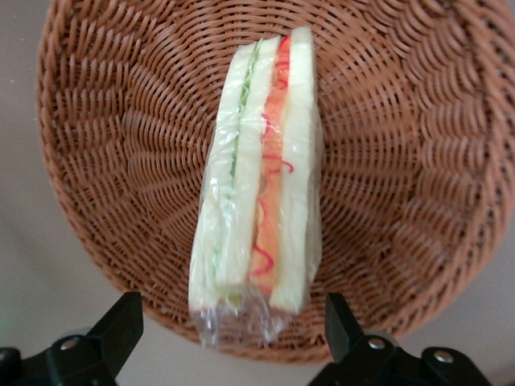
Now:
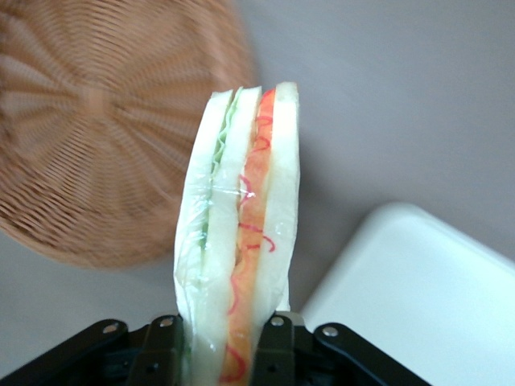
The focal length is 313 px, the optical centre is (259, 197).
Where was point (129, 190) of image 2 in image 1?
hidden
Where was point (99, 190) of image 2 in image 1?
hidden
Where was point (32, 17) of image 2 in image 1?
[182, 27]
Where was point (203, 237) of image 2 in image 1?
moved
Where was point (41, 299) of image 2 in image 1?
hidden
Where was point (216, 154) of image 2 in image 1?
moved
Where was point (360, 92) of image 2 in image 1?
out of view
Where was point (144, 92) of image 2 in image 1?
hidden
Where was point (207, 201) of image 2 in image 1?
moved
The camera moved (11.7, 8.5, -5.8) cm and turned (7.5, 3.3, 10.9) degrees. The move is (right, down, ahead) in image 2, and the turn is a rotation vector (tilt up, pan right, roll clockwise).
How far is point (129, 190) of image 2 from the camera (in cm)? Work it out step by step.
Match in image 1: hidden, so can't triangulate
Depth by eye: about 30.0 cm
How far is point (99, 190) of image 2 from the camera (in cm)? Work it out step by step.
Match in image 1: hidden, so can't triangulate
Depth by eye: about 30.5 cm
